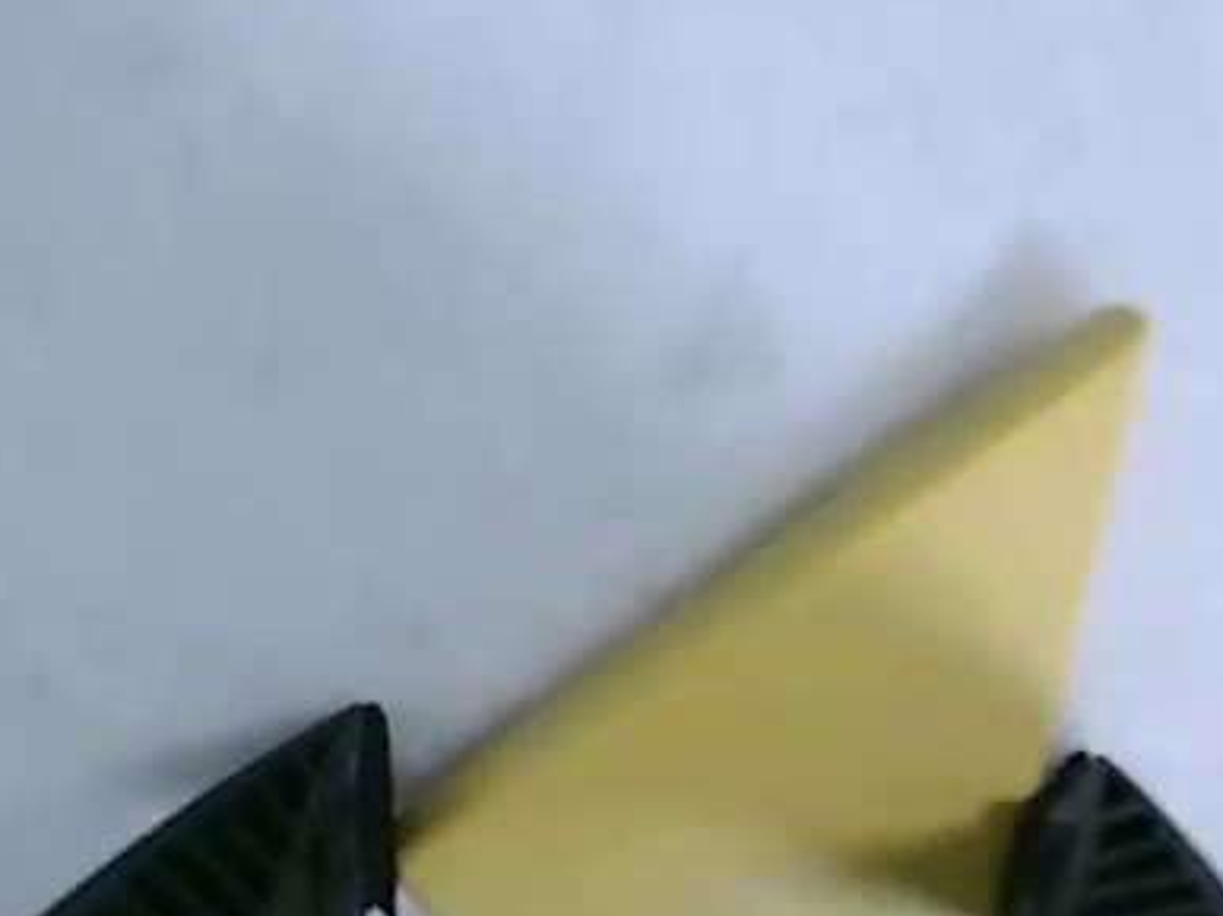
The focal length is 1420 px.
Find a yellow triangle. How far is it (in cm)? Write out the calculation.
Location: (717, 866)
Opposite edges: (537, 712), (1000, 830)
Size in the image = sqrt((1000 - 537)**2 + (830 - 712)**2) = 478 px
True size ~ 3.9 cm
Distance = focal length * true size / size in the image = 1420 * 3.9 / 478 = 11.6 cm
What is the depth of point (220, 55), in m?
0.10
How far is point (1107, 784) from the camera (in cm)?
11.1
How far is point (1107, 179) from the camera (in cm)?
9.9
